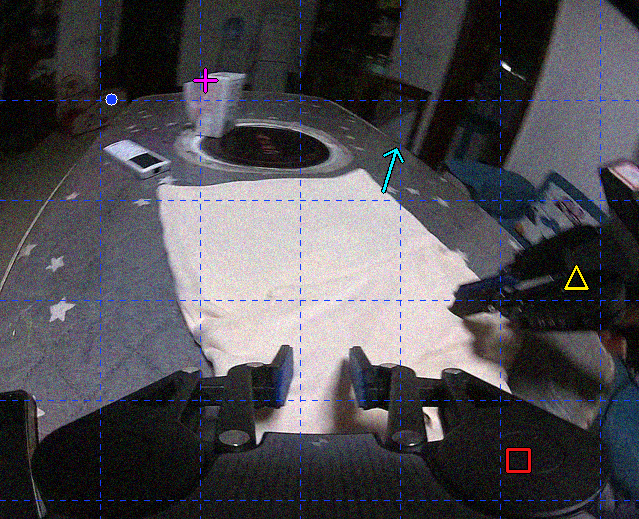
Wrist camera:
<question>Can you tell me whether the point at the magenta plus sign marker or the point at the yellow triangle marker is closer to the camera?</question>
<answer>the point at the yellow triangle marker</answer>
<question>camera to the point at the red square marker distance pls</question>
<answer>about 44 mm</answer>
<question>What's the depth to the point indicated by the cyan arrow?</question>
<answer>about 631 mm</answer>
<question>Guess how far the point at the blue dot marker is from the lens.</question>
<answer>about 2078 mm</answer>
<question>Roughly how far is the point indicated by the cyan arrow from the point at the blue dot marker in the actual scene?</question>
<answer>about 3216 mm</answer>
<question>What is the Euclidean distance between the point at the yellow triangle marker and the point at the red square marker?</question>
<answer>about 179 mm</answer>
